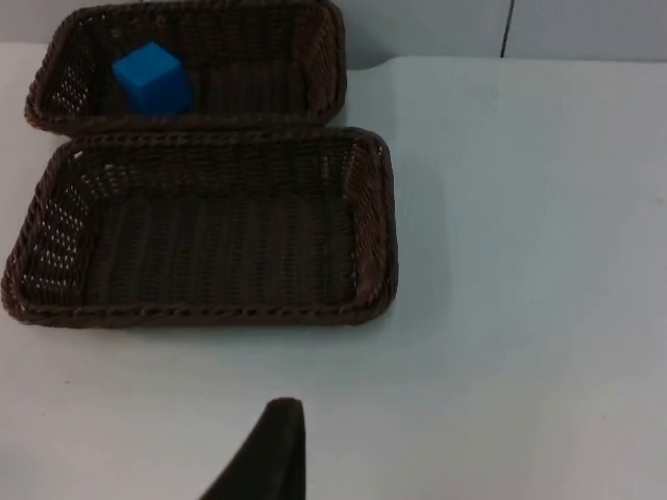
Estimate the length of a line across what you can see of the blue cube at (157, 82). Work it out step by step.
Physical size ≈ 6.0 cm
Opposite edges: (128, 98), (183, 68)
Size in pixels = √((183 − 128)² + (98 − 68)²) = 63 px
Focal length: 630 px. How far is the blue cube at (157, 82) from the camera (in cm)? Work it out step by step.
Depth = focal length × physical size / size in pixels = 630 × 6.0 / 63 = 60.0 cm
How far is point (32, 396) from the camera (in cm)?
48.6
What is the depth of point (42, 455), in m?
0.457
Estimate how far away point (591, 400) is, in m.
0.458
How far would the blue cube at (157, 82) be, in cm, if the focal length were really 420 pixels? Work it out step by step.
Depth = focal length × physical size / size in pixels = 420 × 6.0 / 63 = 40.0 cm
